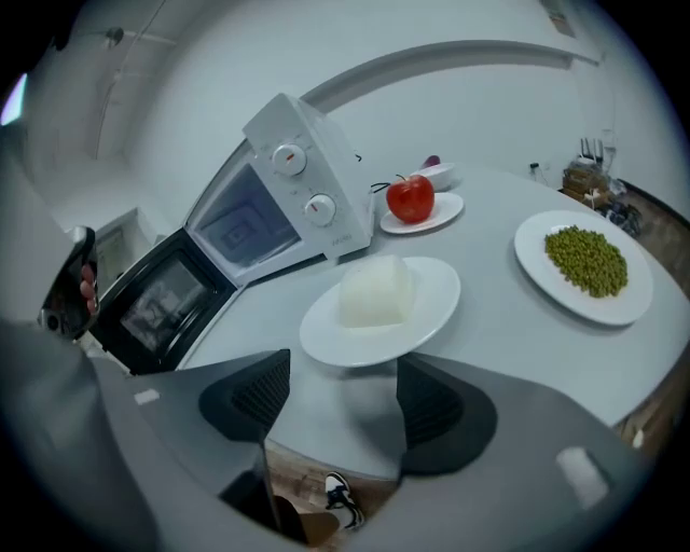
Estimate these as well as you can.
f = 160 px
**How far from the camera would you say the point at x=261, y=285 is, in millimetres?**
408

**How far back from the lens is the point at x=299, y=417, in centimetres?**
11

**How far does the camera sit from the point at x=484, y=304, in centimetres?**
11

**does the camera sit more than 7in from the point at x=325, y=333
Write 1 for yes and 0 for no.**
0

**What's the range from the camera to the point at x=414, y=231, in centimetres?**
23

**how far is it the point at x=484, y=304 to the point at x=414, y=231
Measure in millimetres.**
149

